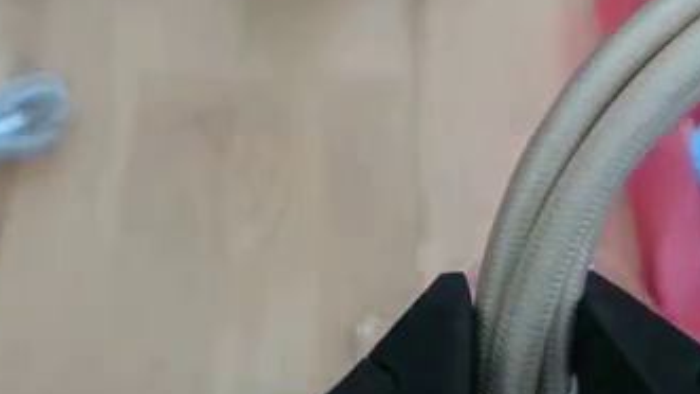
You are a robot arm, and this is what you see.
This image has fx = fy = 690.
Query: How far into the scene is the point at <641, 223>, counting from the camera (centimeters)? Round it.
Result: around 35 cm
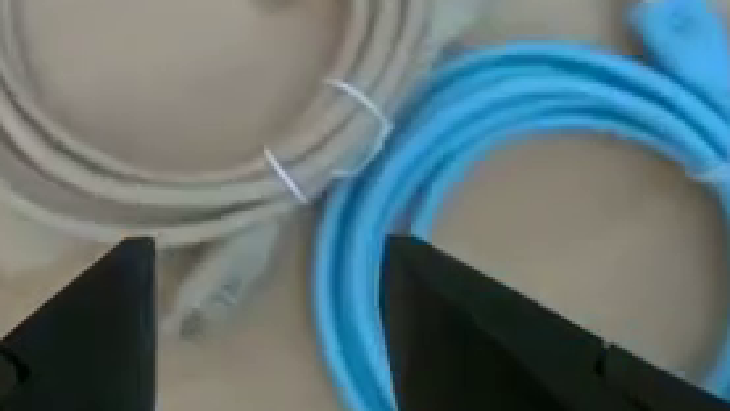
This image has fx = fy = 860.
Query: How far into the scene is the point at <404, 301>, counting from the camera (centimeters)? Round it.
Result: around 10 cm
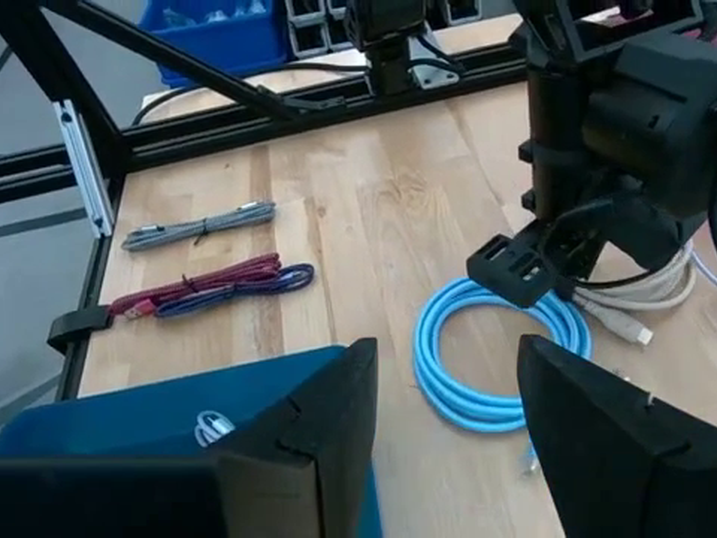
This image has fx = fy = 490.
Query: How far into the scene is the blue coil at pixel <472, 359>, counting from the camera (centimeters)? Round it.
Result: around 39 cm
